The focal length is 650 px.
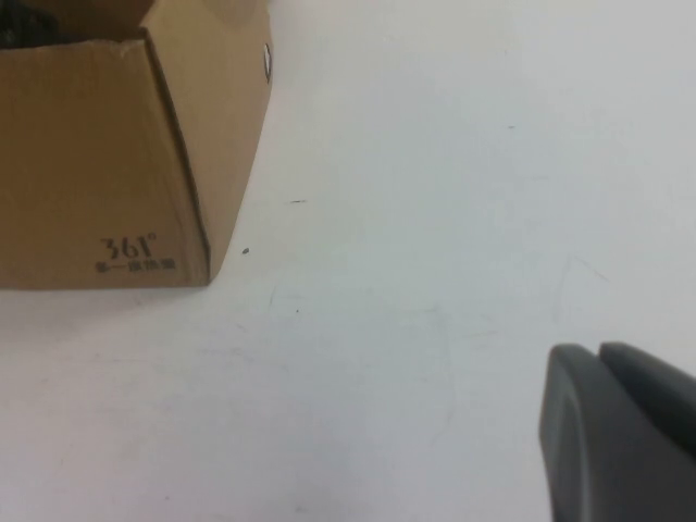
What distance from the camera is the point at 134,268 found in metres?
0.30

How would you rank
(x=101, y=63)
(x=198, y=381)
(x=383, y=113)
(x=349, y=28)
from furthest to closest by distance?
(x=349, y=28)
(x=383, y=113)
(x=198, y=381)
(x=101, y=63)

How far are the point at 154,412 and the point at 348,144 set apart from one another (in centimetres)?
20.7

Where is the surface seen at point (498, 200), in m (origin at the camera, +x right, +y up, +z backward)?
(0.085, 0.036, -0.348)

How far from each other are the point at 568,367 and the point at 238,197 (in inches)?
10.48

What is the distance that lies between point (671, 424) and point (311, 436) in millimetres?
177

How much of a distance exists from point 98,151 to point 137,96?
3.3 centimetres

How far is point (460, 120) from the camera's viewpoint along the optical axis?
411 millimetres

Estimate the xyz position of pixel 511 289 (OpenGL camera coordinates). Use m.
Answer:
(0.079, -0.010, -0.299)

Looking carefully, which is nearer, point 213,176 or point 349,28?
point 213,176

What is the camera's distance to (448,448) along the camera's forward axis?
0.24 m

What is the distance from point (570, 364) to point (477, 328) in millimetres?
180

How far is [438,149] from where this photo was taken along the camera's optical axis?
0.39 meters

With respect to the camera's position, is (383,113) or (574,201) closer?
(574,201)

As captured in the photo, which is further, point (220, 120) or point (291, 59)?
point (291, 59)

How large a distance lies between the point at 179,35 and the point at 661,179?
256 millimetres

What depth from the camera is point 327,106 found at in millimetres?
437

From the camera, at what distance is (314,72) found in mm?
474

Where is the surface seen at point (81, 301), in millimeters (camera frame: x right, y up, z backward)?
(-123, -16, -315)

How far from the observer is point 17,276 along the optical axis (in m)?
0.31

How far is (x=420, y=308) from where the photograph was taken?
295mm

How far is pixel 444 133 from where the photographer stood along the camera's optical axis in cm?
40.2

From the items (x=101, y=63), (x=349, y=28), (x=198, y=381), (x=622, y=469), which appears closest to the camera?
(x=622, y=469)
